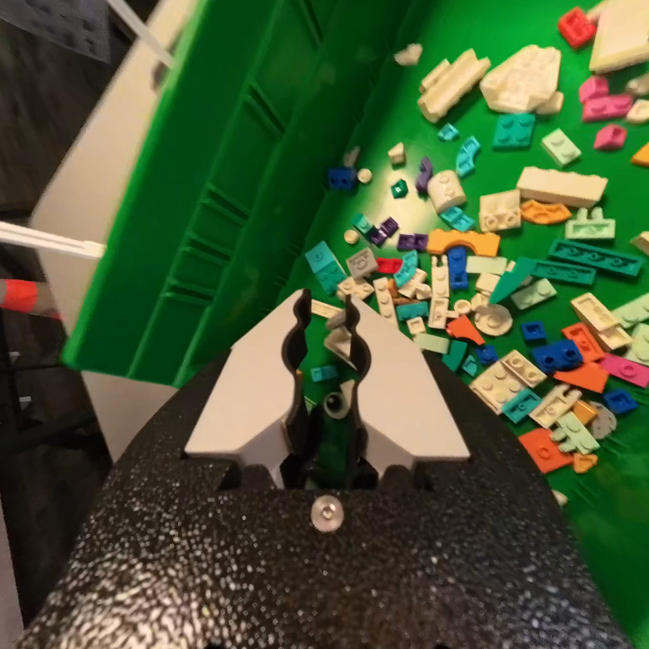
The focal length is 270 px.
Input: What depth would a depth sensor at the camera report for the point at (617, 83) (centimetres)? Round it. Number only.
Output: 13
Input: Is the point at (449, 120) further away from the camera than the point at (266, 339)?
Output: yep
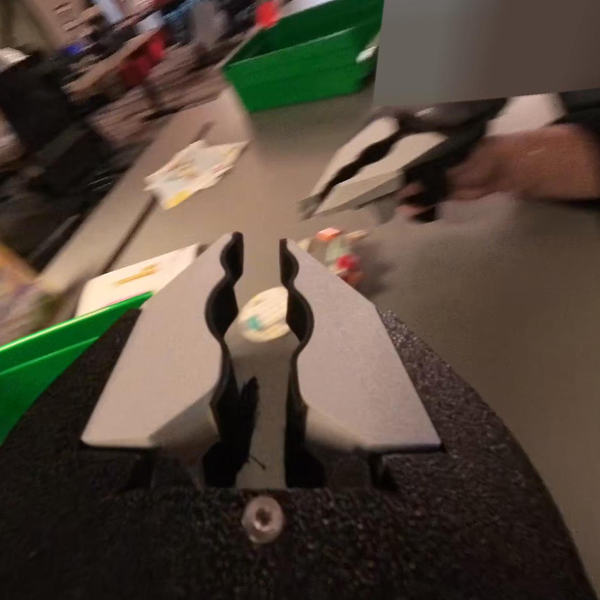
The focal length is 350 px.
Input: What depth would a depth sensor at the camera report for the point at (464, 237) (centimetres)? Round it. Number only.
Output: 35
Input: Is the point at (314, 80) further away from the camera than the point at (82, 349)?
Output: yep
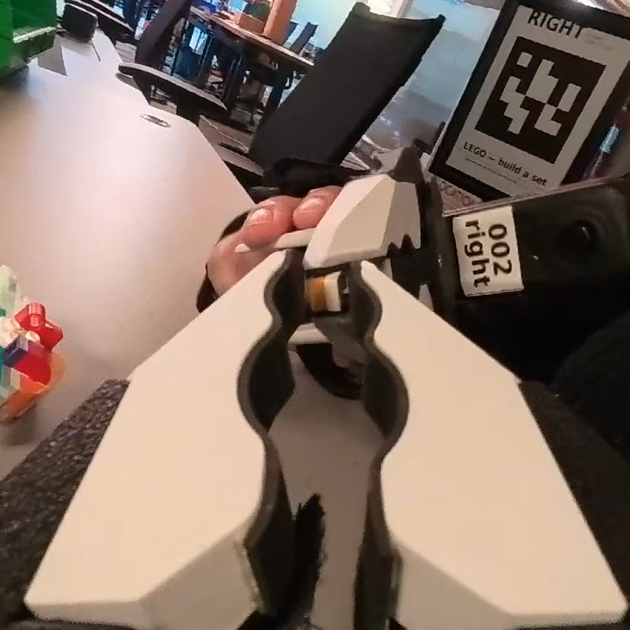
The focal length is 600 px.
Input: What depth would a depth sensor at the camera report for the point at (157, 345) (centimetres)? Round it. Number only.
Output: 29
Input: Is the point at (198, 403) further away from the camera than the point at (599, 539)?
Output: yep
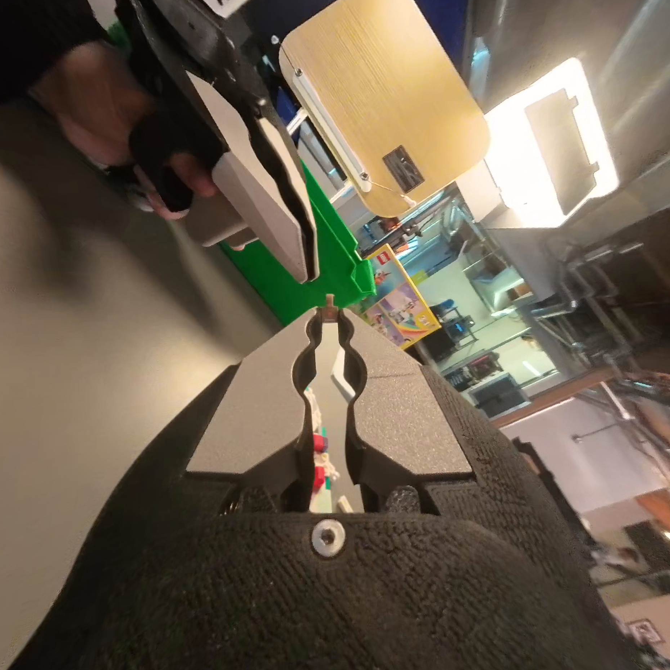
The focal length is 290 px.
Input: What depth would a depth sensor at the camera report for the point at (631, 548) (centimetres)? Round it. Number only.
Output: 498
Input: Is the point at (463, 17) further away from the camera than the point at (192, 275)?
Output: yep
